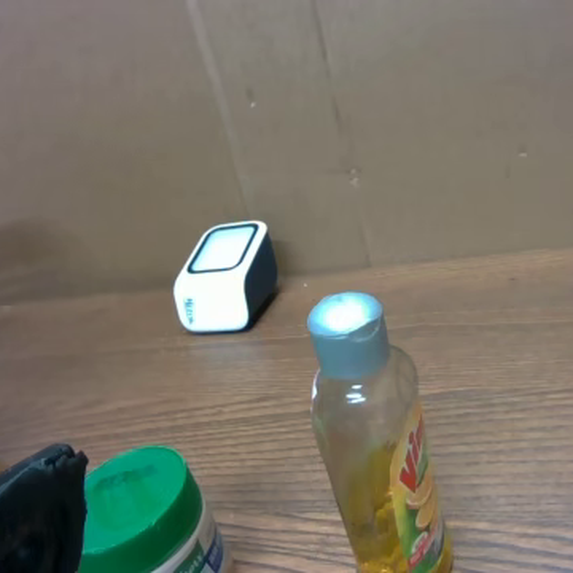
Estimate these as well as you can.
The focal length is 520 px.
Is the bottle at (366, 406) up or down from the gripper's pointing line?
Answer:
down
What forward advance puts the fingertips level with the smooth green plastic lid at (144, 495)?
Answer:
0.114m
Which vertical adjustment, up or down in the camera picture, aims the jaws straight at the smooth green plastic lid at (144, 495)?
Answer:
down
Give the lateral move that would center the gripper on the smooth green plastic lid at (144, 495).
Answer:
0.105m to the left
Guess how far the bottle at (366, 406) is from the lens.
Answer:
0.210m
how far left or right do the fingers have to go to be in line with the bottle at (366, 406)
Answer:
0.004m to the right
